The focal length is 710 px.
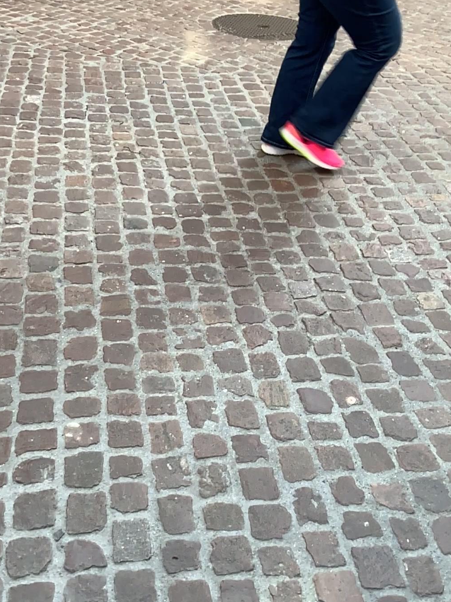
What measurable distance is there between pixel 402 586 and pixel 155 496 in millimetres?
592

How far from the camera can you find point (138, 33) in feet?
14.9

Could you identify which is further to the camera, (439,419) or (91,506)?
(439,419)

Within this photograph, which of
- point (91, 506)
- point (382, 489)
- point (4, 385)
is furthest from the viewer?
point (4, 385)

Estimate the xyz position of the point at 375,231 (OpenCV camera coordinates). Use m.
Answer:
(0.58, -0.27, 2.74)

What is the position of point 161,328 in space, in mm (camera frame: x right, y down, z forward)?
(-194, 84, 2159)

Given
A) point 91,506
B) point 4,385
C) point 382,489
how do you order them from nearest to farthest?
point 91,506, point 382,489, point 4,385

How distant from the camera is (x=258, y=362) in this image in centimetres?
209

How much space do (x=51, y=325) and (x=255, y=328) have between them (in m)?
0.62

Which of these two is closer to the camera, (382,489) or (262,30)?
(382,489)

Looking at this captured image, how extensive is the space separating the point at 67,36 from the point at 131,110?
4.11 ft

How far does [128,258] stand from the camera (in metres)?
2.43

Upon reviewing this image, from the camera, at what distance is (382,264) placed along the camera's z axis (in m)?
2.56

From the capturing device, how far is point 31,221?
2537mm

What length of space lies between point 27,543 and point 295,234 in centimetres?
152

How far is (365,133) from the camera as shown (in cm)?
350

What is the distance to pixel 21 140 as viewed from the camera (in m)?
3.03

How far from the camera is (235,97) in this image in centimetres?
373

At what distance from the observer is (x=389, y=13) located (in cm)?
267

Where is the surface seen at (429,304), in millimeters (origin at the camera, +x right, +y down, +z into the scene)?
(683, 14, 2402)

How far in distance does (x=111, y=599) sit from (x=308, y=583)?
43cm

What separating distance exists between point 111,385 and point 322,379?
1.99 ft

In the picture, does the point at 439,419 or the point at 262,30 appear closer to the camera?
the point at 439,419
